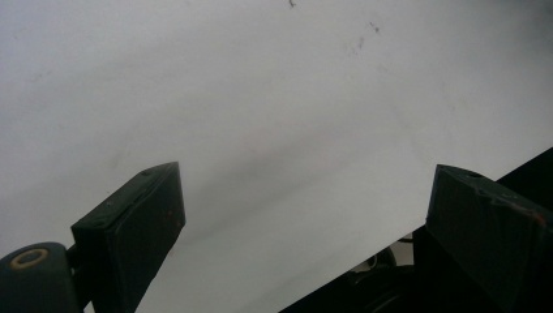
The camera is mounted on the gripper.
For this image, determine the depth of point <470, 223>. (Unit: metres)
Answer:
It's 0.076 metres away.
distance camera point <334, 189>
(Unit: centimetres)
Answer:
18.6 centimetres or so.
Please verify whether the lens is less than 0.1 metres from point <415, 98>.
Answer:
No.
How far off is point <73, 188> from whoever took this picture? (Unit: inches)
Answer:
Roughly 5.8 inches.
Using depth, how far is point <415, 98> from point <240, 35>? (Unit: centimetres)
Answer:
Roughly 12.5 centimetres.
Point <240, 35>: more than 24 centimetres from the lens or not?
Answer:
No.
